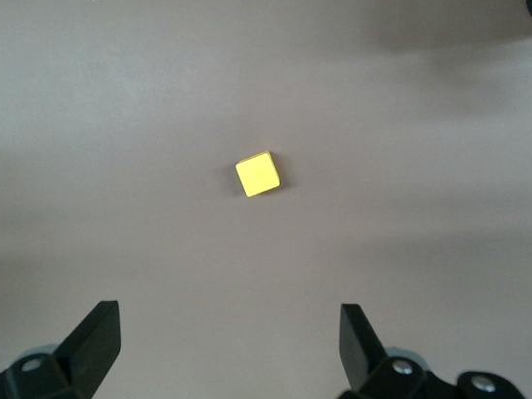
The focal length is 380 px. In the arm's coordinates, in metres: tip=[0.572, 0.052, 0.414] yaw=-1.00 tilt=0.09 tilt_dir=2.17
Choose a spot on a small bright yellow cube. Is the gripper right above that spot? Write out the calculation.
Small bright yellow cube: pixel (257, 170)
Where the gripper would land: (271, 188)
Offset right in the image ≈ -0.020 m
Offset up in the image ≈ 0.025 m
Image right, in the arm's axes = (cos(yaw), sin(yaw)) = (cos(-1.00), sin(-1.00)) = (0.540, -0.841)
Image up, in the arm's axes = (-sin(yaw), cos(yaw)) = (0.841, 0.540)
Move = offset right · image right + offset up · image up = -0.020 · (0.540, -0.841) + 0.025 · (0.841, 0.540) = (0.010, 0.030) m
Goal = tip + move = (0.572, 0.052) + (0.010, 0.030) = (0.582, 0.082) m
Distance to move = √(0.010² + 0.030²) = 0.032 m
Lined up (within 0.02 m)? 0.032 ≥ 0.02, so no
